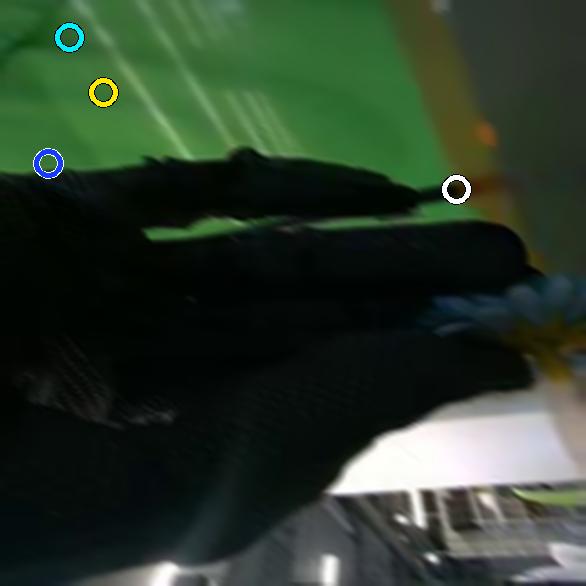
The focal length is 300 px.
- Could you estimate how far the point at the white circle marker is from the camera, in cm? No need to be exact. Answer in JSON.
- {"result_cm": 38}
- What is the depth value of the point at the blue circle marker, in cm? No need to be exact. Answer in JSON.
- {"result_cm": 124}
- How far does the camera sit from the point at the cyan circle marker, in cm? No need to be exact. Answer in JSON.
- {"result_cm": 102}
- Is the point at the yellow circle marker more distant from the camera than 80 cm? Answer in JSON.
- {"result": true}
